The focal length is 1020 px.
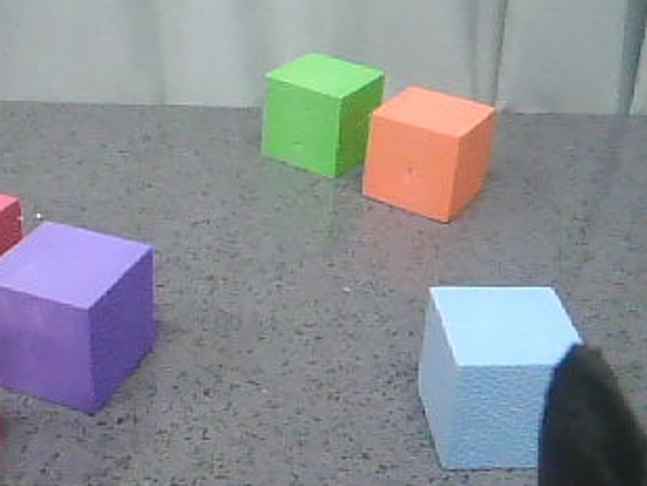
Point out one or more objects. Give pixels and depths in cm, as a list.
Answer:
- purple cube (63, 315): 45.1 cm

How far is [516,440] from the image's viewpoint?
455 mm

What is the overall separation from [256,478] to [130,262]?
0.117 meters

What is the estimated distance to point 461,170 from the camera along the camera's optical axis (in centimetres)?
64.8

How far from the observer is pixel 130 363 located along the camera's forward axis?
1.645 ft

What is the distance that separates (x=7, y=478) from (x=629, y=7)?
575 mm

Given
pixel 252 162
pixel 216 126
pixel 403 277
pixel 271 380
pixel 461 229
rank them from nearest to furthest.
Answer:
pixel 271 380, pixel 403 277, pixel 461 229, pixel 252 162, pixel 216 126

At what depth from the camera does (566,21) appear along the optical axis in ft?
2.545

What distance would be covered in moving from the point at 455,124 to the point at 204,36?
233 millimetres

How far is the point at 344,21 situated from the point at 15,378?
1.330 feet

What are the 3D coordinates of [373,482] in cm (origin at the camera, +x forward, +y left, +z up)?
(45.1, -2.2, -10.5)

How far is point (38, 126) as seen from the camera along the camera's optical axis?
2.442 feet

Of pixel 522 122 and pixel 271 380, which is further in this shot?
pixel 522 122

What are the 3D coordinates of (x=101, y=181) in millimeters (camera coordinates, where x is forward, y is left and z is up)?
(676, 147, 41)

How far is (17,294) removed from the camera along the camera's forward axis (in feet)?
1.493

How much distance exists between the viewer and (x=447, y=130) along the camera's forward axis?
62.9 cm

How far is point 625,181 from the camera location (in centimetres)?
72.1

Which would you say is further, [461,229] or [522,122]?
[522,122]
